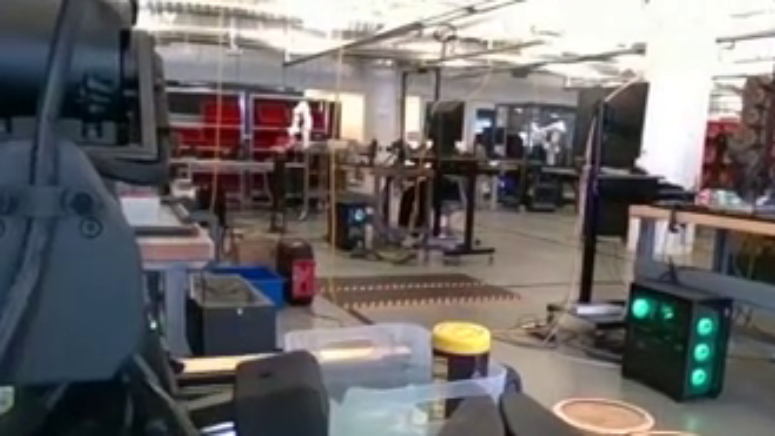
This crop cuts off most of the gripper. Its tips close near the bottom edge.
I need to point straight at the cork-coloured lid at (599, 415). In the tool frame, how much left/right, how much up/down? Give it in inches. right by 3.9 in, down by 6.5 in
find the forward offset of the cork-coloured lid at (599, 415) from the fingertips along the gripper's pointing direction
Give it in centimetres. 30.3 cm
